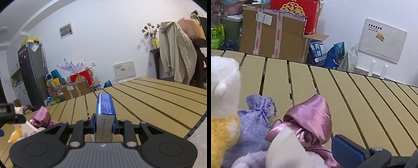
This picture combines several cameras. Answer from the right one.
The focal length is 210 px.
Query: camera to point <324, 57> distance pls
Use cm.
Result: 195.8
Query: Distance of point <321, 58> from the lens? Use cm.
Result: 195.1
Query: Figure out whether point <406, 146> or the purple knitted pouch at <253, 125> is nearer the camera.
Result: purple knitted pouch at <253, 125>
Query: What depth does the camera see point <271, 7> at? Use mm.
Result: 1654
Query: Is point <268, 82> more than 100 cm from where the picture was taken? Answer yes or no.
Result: no
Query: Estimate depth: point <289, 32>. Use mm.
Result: 1534
